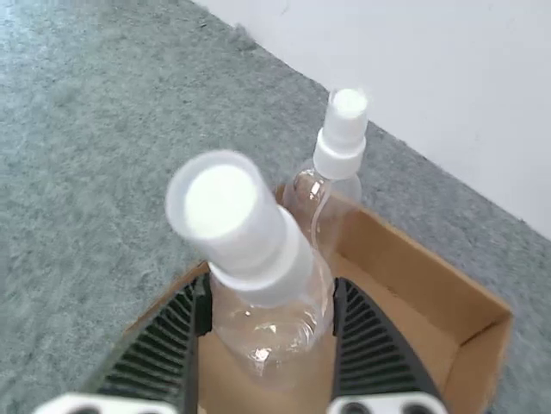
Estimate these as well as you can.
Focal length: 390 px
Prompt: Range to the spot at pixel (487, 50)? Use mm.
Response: Depth: 296 mm.

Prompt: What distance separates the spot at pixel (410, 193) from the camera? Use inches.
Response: The camera is 13.6 in from the spot at pixel (410, 193).

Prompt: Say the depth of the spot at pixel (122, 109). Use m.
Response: I'd say 0.343 m.

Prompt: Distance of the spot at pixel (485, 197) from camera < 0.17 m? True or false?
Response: False.

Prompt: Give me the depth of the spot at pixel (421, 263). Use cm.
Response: 24.6 cm, roughly.

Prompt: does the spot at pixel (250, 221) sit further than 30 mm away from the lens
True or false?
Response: True.

